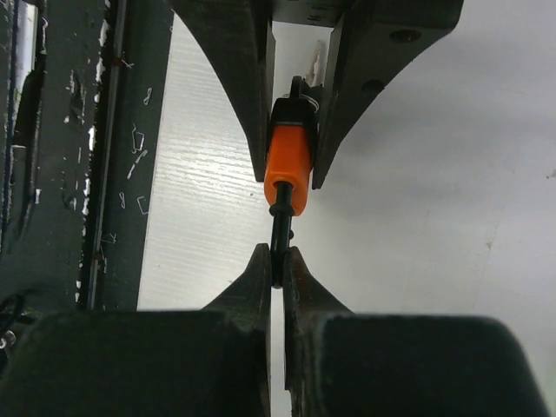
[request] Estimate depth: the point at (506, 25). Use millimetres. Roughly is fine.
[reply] 209 millimeters
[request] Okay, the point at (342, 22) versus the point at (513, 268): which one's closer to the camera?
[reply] the point at (342, 22)
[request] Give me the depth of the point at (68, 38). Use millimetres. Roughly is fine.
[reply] 228 millimeters
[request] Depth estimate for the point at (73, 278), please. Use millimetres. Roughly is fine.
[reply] 253 millimeters
